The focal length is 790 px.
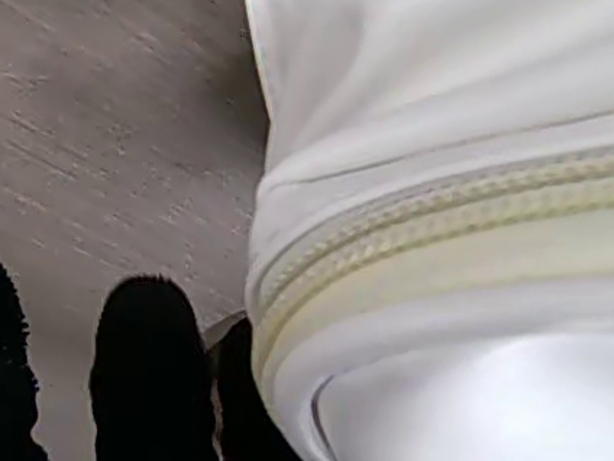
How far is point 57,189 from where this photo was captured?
20.0 cm

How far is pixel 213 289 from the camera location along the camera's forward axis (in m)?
0.242

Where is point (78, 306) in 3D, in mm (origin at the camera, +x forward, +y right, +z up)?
(246, -72, -24)

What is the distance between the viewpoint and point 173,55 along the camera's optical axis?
0.560 ft

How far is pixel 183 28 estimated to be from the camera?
165 mm

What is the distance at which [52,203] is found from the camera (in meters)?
0.205

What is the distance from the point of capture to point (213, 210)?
0.212 meters

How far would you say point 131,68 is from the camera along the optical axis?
0.172m

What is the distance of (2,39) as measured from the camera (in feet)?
0.530

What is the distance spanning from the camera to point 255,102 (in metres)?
0.184
